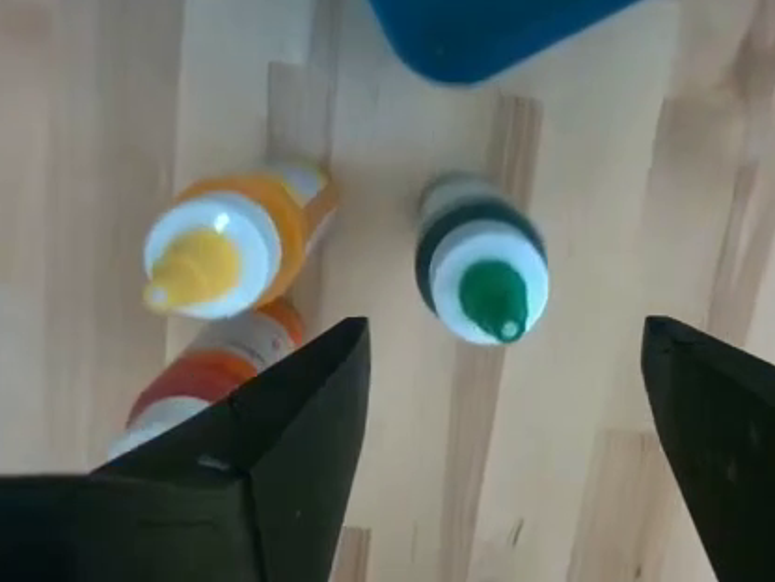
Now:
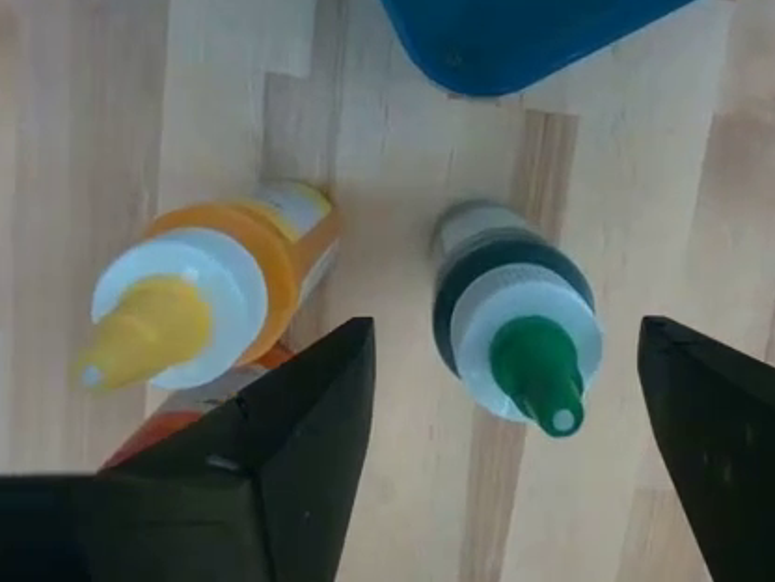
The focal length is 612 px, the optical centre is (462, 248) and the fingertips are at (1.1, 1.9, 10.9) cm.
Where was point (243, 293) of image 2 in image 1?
[265, 245]
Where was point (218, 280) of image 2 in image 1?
[248, 233]
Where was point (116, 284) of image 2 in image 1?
[167, 234]
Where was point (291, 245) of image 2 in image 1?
[299, 210]
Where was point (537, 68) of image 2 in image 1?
[507, 57]
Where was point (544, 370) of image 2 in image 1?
[500, 297]
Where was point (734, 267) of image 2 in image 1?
[681, 235]
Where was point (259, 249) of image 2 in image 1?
[275, 211]
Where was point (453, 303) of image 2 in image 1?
[432, 257]
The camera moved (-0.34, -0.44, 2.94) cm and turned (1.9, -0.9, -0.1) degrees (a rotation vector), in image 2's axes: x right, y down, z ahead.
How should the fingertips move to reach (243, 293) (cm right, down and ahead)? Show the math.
Same point in image 1: (265, 245)
Lens distortion: small
Without the rotation = (265, 245) rotated by (-1.9, 0.9, 0.1) degrees = (275, 265)
Disparity in x = 275 - 243 = 32 px
Pixels from centre = 275 - 462 = -187 px
Depth = (focal length * move right - pixels from centre * move ahead) / disparity = (612 * (-0.34) - (-187) * 2.94) / 32 = (-208.08 - (-549.78)) / 32 = 341.7 / 32 = 10.7 cm
Right of the camera = (x - centre x) * depth / focal length = (243 - 462) * 10.7 / 612 = -3.8 cm
Down from the camera = (y - centre y) * depth / focal length = (293 - 248) * 10.7 / 612 = 0.8 cm
From the fingertips = (right, down, depth) - fingertips = (-3.8, 0.8, 10.7) - (1.1, 1.9, 10.9) = (-4.9, -1.1, -0.2) cm
Between the fingers? maybe
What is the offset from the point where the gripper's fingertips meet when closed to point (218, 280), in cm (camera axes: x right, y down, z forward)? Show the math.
Same point in image 1: (248, 233)
Lens distortion: small
Without the rotation = (248, 233) rotated by (-1.9, 0.9, 0.1) degrees = (259, 253)
Disparity in x = 259 - 218 = 41 px
Pixels from centre = 259 - 462 = -203 px
Depth = (focal length * move right - pixels from centre * move ahead) / disparity = (612 * (-0.34) - (-203) * 2.94) / 41 = (-208.08 - (-596.82)) / 41 = 388.74 / 41 = 9.5 cm
Right of the camera = (x - centre x) * depth / focal length = (218 - 462) * 9.5 / 612 = -3.8 cm
Down from the camera = (y - centre y) * depth / focal length = (280 - 248) * 9.5 / 612 = 0.5 cm
From the fingertips = (right, down, depth) - fingertips = (-3.8, 0.5, 9.5) - (1.1, 1.9, 10.9) = (-4.9, -1.4, -1.4) cm
Between the fingers? maybe
